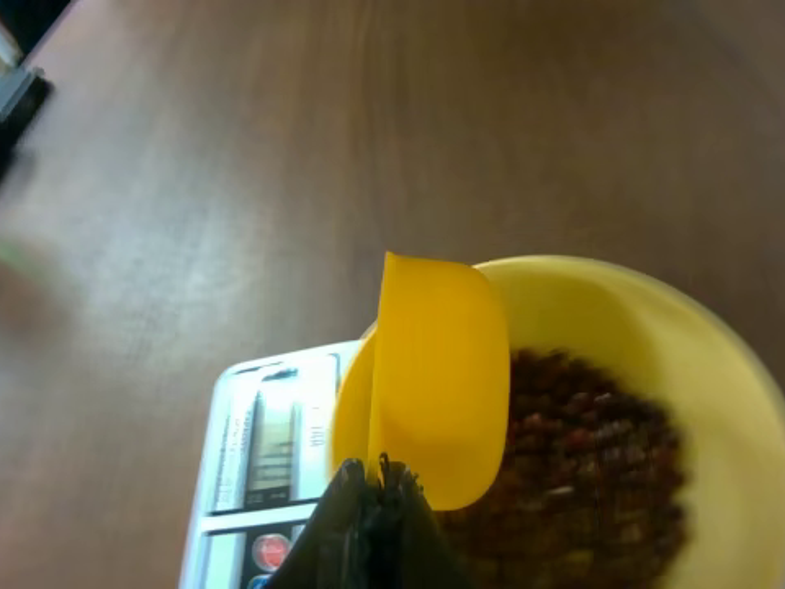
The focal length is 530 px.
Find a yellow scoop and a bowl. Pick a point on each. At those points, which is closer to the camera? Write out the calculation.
Yellow scoop: pixel (429, 418), depth ≈ 11.2 cm
Bowl: pixel (586, 308), depth ≈ 18.0 cm
Depths: 11.2 < 18.0
Closer: yellow scoop
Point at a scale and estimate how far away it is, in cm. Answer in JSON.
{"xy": [265, 473], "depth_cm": 22.1}
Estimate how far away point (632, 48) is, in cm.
39.7
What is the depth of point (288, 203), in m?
0.357
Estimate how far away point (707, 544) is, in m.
0.148
